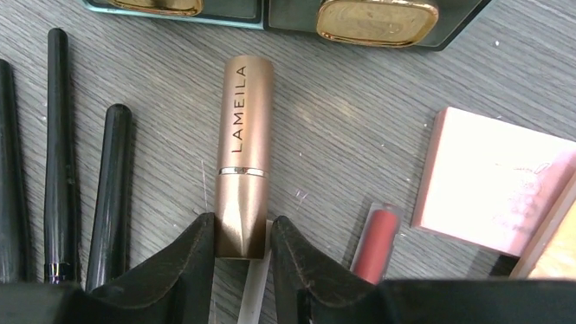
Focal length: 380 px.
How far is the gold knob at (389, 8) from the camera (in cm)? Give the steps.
True size: about 3.6 cm
Edge pixels: (321, 4), (438, 12)
Size in the image = sqrt((438 - 321)^2 + (12 - 4)^2) = 117 px
Depth = focal length * true size / size in the image = 380 * 3.6 / 117 = 11.7 cm
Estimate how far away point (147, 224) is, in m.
0.156
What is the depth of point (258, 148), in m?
0.144
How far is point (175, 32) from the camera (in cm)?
17.2
